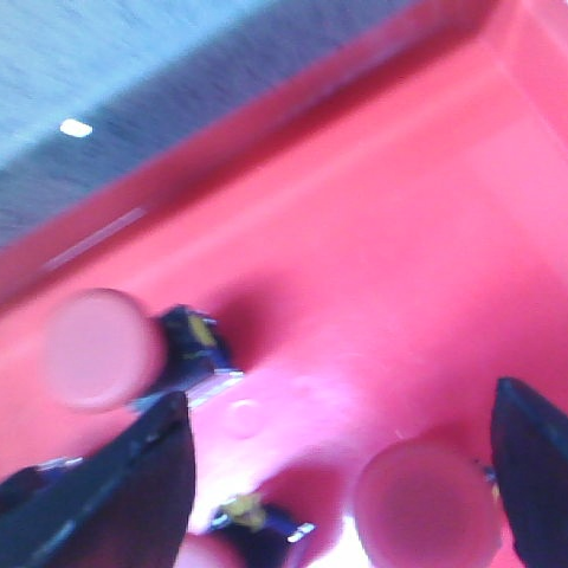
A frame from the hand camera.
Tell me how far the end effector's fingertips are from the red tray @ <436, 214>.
Estimated at 0.141 m.

